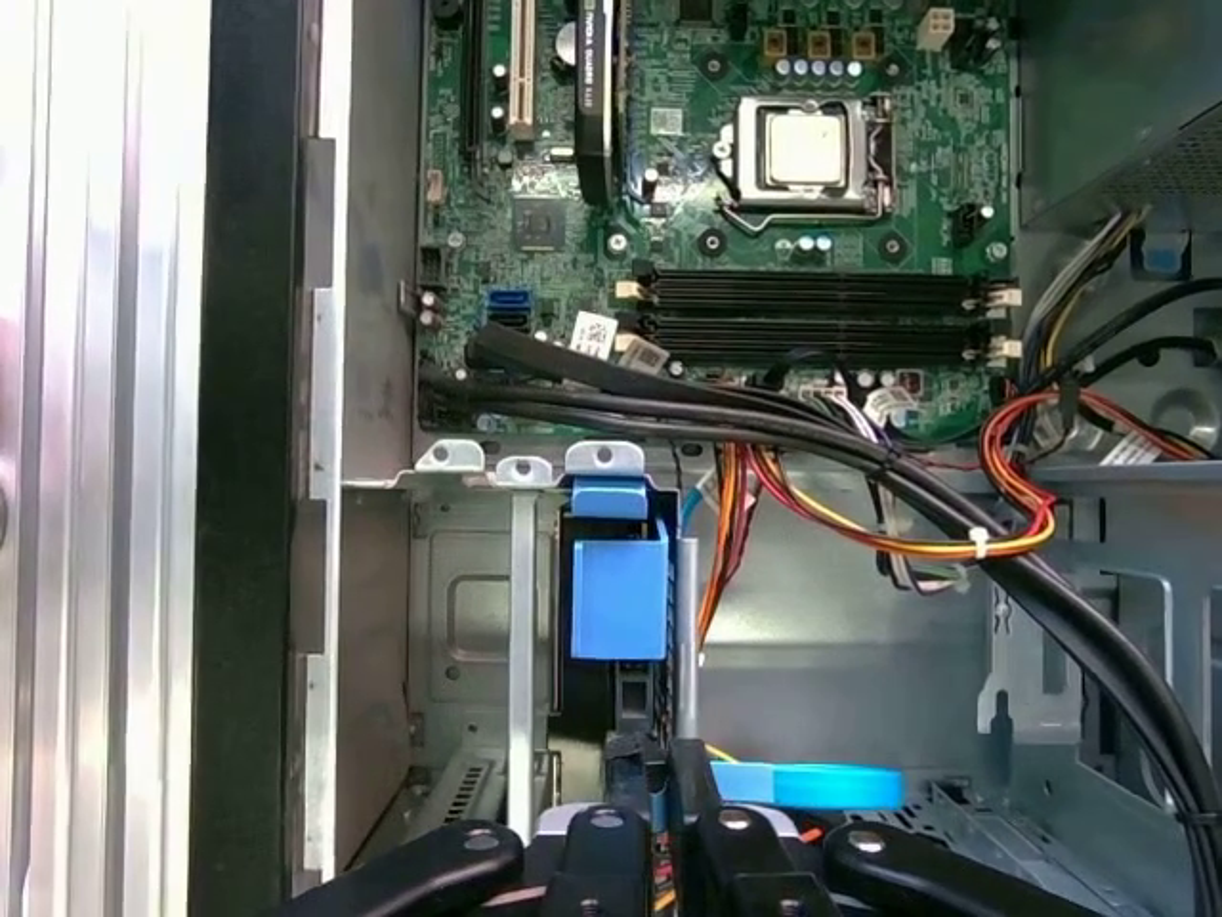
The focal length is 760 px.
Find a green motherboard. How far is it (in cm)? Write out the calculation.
Position in the image: (510, 224)
Endpoints: (422, 186), (1011, 186)
Apparent size = 1011 - 422 = 589 px
Real size: about 24.4 cm
Depth = focal length * real size / apparent size = 760 * 24.4 / 589 = 31.5 cm
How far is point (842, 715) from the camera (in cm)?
32.2
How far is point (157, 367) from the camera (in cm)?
32.3
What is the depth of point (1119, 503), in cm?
24.7
